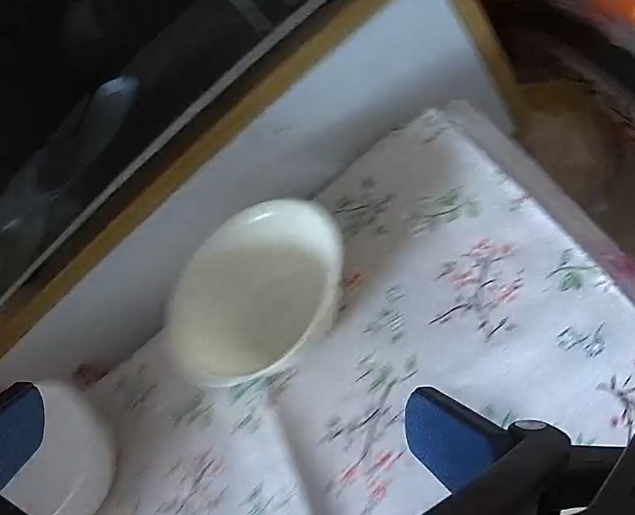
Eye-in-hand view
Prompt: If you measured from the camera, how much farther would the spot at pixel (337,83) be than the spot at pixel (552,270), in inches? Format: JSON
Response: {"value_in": 4.0}

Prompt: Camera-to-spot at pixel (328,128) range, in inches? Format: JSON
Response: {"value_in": 15.0}

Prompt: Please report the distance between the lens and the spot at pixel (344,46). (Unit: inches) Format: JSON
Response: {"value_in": 13.9}

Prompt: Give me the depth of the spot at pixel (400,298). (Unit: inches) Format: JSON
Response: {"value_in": 12.3}

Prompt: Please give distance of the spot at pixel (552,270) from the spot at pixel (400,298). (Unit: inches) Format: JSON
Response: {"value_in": 3.4}

